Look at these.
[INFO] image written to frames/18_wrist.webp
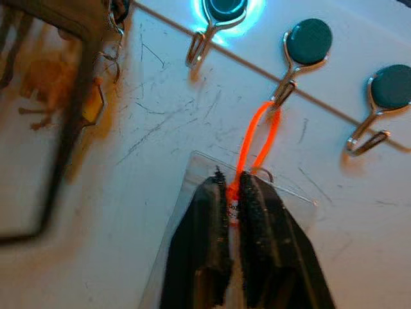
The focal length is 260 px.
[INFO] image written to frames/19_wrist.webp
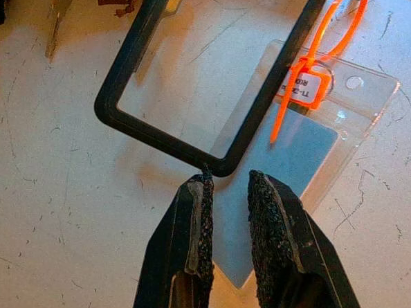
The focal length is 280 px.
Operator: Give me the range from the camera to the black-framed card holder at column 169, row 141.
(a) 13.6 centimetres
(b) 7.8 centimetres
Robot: a
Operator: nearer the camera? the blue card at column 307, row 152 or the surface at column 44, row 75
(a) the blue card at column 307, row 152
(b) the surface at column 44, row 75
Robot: a
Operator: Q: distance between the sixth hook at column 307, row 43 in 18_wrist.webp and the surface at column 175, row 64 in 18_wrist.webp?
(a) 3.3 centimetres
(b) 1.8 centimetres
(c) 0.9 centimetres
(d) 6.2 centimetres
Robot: d
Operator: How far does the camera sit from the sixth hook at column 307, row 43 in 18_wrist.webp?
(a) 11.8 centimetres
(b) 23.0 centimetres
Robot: a
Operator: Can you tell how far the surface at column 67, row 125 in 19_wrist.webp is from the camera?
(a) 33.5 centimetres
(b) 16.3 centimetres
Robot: b
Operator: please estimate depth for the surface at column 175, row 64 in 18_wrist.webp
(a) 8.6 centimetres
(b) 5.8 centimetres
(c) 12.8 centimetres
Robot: c
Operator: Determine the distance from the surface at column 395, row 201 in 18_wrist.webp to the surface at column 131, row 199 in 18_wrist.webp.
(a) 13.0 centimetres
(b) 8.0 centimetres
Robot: a
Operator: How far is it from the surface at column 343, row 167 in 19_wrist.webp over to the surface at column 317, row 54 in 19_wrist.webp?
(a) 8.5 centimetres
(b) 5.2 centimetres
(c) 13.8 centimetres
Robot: b
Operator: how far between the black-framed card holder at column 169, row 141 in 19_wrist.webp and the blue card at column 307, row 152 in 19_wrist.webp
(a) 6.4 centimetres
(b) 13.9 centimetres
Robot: a
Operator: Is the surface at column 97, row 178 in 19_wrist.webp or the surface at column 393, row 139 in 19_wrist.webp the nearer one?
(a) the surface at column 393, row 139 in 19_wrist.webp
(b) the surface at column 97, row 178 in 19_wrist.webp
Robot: a
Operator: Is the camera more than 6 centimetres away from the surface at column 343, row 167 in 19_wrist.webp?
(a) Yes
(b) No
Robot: a
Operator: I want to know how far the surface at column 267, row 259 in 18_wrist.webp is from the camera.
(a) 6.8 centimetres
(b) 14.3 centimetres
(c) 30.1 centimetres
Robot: a
